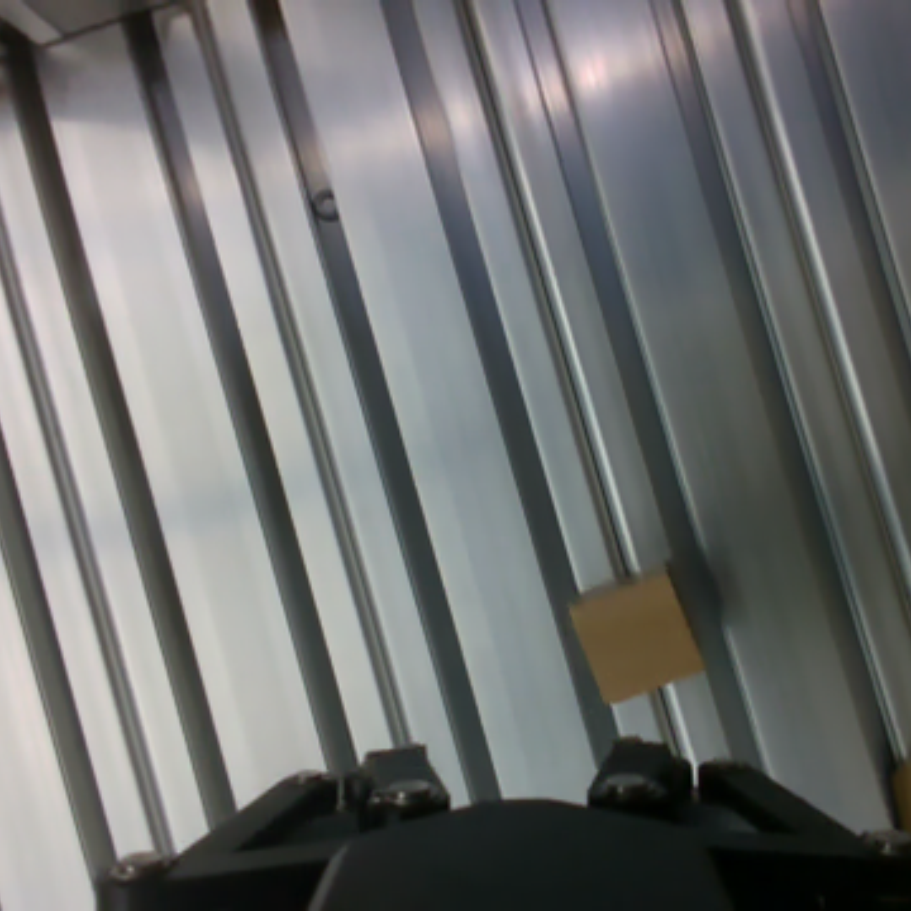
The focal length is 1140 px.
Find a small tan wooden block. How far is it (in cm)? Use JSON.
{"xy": [628, 621], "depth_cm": 32.7}
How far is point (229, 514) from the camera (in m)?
0.354
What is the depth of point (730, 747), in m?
0.344
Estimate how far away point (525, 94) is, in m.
0.354
